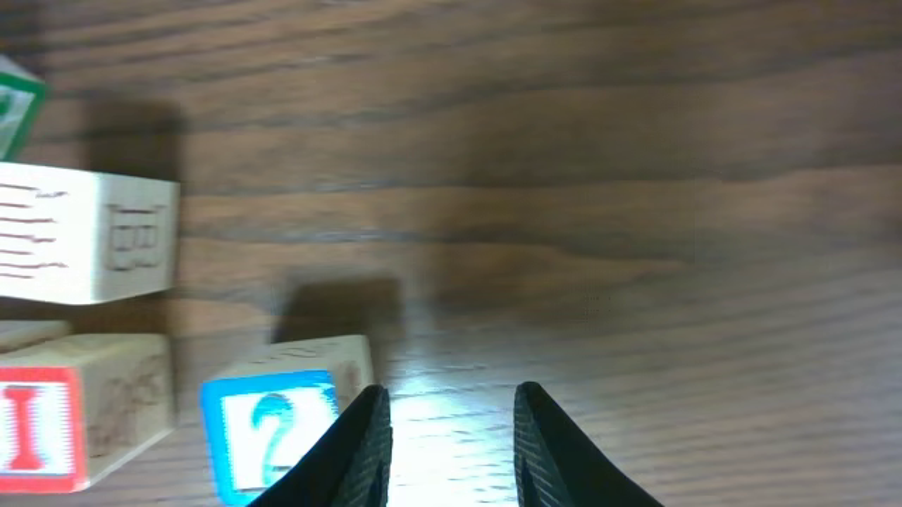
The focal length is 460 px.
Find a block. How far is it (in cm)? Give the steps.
Position in the image: (86, 220)
Opposite edges: (79, 303), (90, 172)
Span in the image = sqrt((90 - 79)^2 + (303 - 172)^2) = 131 px
Actual span ≈ 2.9 cm
Distance = focal length * actual span / span in the image = 460 * 2.9 / 131 = 10.2 cm
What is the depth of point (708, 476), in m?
0.12
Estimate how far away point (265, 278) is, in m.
0.13
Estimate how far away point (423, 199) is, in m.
0.12
